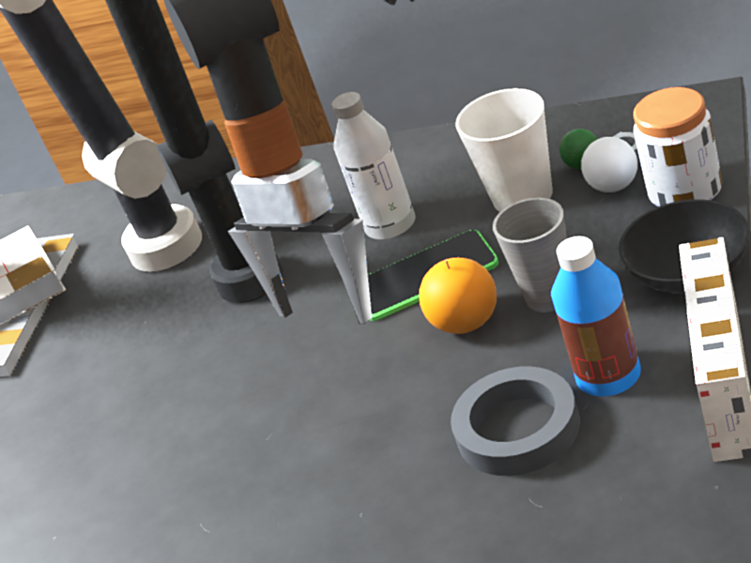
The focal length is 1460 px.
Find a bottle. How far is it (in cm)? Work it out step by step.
Position in the image: (371, 170)
Opposite edges: (344, 94), (394, 236)
Size in pixels = sqrt((394 - 344)^2 + (236 - 94)^2) = 151 px
Actual size ≈ 16.4 cm
Distance from the camera = focal length * actual size / size in pixels = 1460 * 16.4 / 151 = 158.6 cm
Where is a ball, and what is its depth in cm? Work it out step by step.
Position in the image: (575, 146)
Opposite edges: (566, 163), (585, 130)
Size in pixels = sqrt((585 - 566)^2 + (163 - 130)^2) = 38 px
Actual size ≈ 4.0 cm
Distance from the camera = focal length * actual size / size in pixels = 1460 * 4.0 / 38 = 153.7 cm
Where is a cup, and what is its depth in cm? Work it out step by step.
Position in the image: (511, 155)
Opposite edges: (471, 158), (546, 138)
Size in pixels = sqrt((546 - 471)^2 + (158 - 138)^2) = 78 px
Actual size ≈ 7.9 cm
Distance from the camera = focal length * actual size / size in pixels = 1460 * 7.9 / 78 = 147.9 cm
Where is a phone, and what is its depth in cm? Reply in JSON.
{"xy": [410, 270], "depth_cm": 149.0}
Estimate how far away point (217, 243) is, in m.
1.51
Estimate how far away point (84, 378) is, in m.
1.52
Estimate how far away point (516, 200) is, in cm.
150.9
